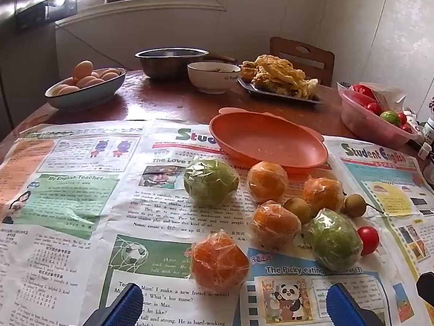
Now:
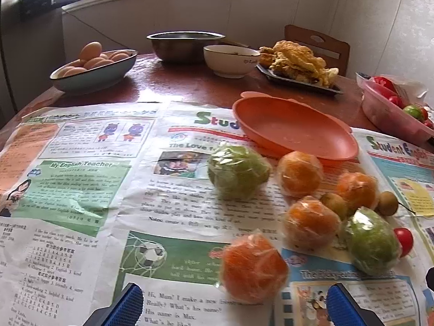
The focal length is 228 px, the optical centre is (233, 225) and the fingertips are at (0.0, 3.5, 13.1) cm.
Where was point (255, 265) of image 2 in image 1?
[216, 258]
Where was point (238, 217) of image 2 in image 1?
[210, 222]
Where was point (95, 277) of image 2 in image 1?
[88, 273]
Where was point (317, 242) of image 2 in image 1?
[279, 241]
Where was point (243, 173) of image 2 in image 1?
[213, 183]
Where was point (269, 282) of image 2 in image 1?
[229, 272]
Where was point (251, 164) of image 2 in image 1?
[220, 175]
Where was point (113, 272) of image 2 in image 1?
[103, 268]
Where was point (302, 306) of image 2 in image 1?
[265, 297]
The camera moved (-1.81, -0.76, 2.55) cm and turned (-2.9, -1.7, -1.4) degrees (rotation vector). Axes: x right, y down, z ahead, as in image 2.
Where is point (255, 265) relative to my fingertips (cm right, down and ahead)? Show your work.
In image 1: (216, 258)
Lens distortion: small
With the camera's turn undone = (216, 258) rotated by (2.9, 1.7, 1.4) degrees = (222, 246)
Parallax in x = 222 - 255 = -33 px
Pixels from centre = 222 - 233 = -11 px
Depth = (focal length × move right - pixels from centre × move ahead) / parallax = (228 × (-1.81) - (-11) × 2.55) / (-33) = (-412.68 - (-28.05)) / (-33) = -384.63 / (-33) = 11.7 cm
Right of the camera = (x - centre x) × depth / focal length = (255 - 233) × 11.7 / 228 = 1.1 cm
Down from the camera = (y - centre y) × depth / focal length = (265 - 225) × 11.7 / 228 = 2.1 cm
Offset = (right, down, depth) - fingertips = (1.1, 2.1, 11.7) - (0.0, 3.5, 13.1) = (1.1, -1.4, -1.4) cm
Would closing now pinch that exact spot? maybe
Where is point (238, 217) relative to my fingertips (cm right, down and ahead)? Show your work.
In image 1: (210, 222)
Lens distortion: small
With the camera's turn undone = (210, 222) rotated by (2.9, 1.7, 1.4) degrees = (217, 210)
Parallax in x = 217 - 238 = -21 px
Pixels from centre = 217 - 233 = -16 px
Depth = (focal length × move right - pixels from centre × move ahead) / parallax = (228 × (-1.81) - (-16) × 2.55) / (-21) = (-412.68 - (-40.8)) / (-21) = -371.88 / (-21) = 17.7 cm
Right of the camera = (x - centre x) × depth / focal length = (238 - 233) × 17.7 / 228 = 0.4 cm
Down from the camera = (y - centre y) × depth / focal length = (217 - 225) × 17.7 / 228 = -0.6 cm
Offset = (right, down, depth) - fingertips = (0.4, -0.6, 17.7) - (0.0, 3.5, 13.1) = (0.4, -4.1, 4.6) cm
Would closing now pinch that exact spot? no
